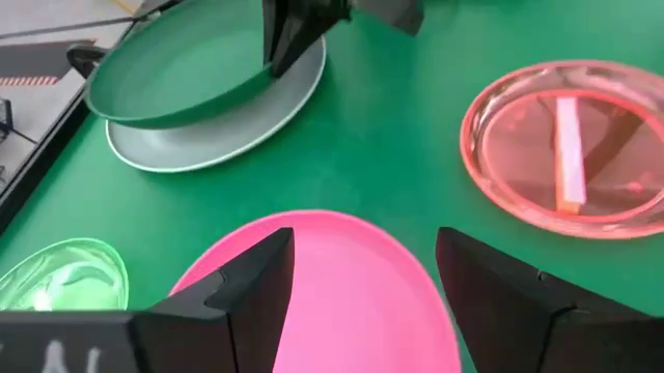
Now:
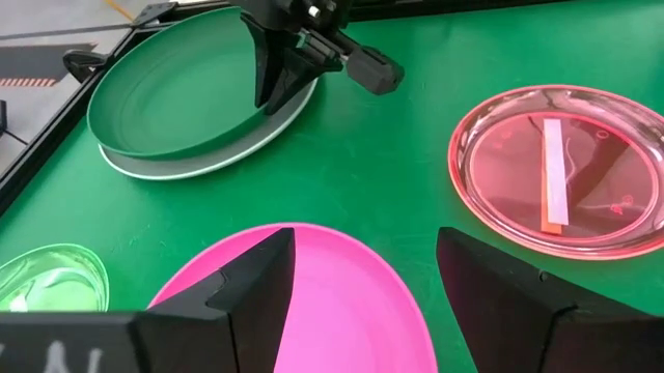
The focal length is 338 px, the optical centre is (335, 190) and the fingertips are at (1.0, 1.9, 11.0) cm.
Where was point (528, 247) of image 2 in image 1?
[544, 228]
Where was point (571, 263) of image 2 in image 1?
[587, 242]
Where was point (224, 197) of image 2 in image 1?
[236, 187]
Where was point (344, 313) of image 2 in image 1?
[363, 300]
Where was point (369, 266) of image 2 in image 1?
[387, 252]
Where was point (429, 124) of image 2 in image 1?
[438, 108]
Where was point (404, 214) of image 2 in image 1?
[418, 200]
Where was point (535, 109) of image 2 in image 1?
[549, 87]
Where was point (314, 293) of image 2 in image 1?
[331, 280]
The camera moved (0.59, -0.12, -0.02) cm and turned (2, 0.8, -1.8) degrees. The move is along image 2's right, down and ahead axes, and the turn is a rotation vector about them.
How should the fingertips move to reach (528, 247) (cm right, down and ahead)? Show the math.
Match in image 1: (544, 228)
Lens distortion: small
With the camera's turn undone = (544, 228) rotated by (-2, -0.8, 1.8) degrees = (537, 246)
Parallax in x = 537 − 528 = 9 px, too small to triangulate
Depth by eye ≈ 21.2 cm
Right of the camera ≈ 12.3 cm
Down from the camera ≈ 3.6 cm
From the fingertips = (right, down, depth) − fingertips = (12.3, 3.6, 21.2) − (1.0, 1.9, 11.0) = (11.3, 1.7, 10.2) cm
Between the fingers? no
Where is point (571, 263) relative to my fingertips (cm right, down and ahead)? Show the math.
Match in image 1: (587, 242)
Lens distortion: small
With the camera's turn undone = (587, 242) rotated by (-2, -0.8, 1.8) degrees = (579, 261)
Parallax in x = 579 − 571 = 8 px, too small to triangulate
Depth by eye ≈ 20.7 cm
Right of the camera ≈ 14.7 cm
Down from the camera ≈ 4.6 cm
From the fingertips = (right, down, depth) − fingertips = (14.7, 4.6, 20.7) − (1.0, 1.9, 11.0) = (13.7, 2.7, 9.7) cm
Between the fingers? no
